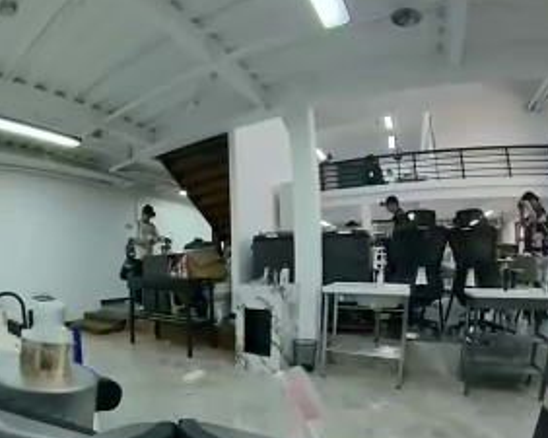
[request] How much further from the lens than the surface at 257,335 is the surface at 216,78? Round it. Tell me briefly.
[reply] 0.5m, approximately.
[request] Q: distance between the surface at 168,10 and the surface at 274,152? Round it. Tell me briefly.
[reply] Around 3.1m.
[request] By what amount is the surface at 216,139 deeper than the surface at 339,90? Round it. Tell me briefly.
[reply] 1.0m more distance.
